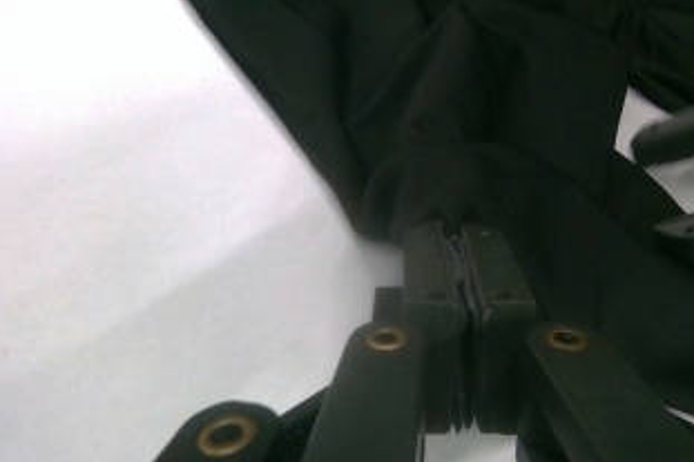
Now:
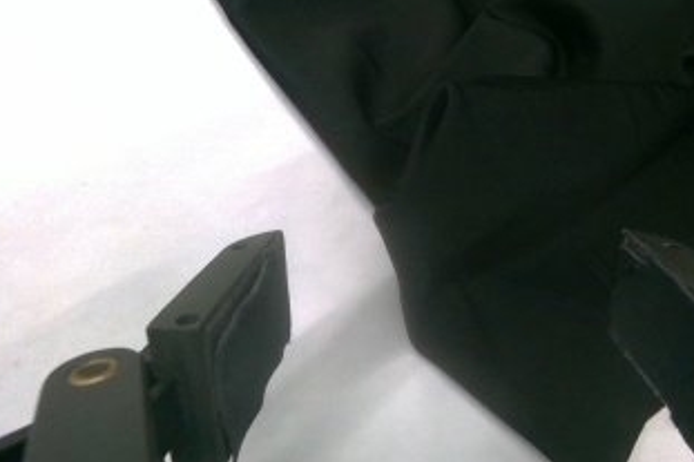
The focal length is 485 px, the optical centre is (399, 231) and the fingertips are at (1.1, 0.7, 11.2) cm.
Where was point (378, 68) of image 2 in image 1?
[349, 69]
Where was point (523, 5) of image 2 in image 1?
[482, 13]
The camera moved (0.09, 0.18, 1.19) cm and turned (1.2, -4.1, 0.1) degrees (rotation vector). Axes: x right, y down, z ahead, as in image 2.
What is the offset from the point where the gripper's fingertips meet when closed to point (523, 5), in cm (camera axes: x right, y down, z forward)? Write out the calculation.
Same point in image 1: (482, 13)
Lens distortion: small
Without the rotation = (482, 13) rotated by (-1.2, 4.1, -0.1) degrees = (517, 22)
Shift in y = 22 - 5 = 17 px
Pixels from centre = 22 - 231 = -209 px
Depth = (focal length × move down - pixels from centre × move ahead) / shift = (485 × 0.18 - (-209) × 1.19) / 17 = (87.3 - (-248.71)) / 17 = 336.01 / 17 = 19.8 cm
Right of the camera = (x - centre x) × depth / focal length = (523 - 399) × 19.8 / 485 = 5.1 cm
Down from the camera = (y - centre y) × depth / focal length = (5 - 231) × 19.8 / 485 = -9.2 cm
From the fingertips = (right, down, depth) - fingertips = (5.1, -9.2, 19.8) - (1.1, 0.7, 11.2) = (4.0, -9.9, 8.6) cm
Between the fingers? no
